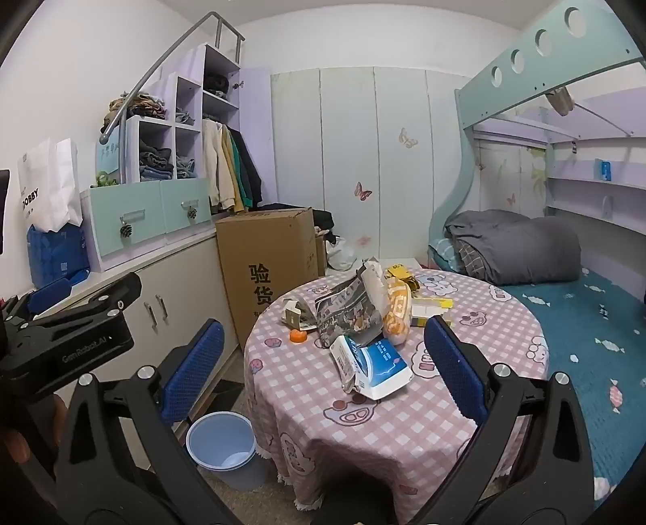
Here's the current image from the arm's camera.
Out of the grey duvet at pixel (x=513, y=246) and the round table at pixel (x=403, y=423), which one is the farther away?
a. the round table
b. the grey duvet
b
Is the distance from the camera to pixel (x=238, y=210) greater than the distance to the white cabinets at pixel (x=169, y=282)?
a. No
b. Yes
b
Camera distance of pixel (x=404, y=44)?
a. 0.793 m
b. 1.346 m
b
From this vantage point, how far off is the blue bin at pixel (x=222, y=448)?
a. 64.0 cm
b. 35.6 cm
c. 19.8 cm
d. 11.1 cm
a
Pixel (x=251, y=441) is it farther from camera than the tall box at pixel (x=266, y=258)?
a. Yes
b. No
b
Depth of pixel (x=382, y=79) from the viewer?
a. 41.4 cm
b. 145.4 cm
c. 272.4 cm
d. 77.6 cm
b
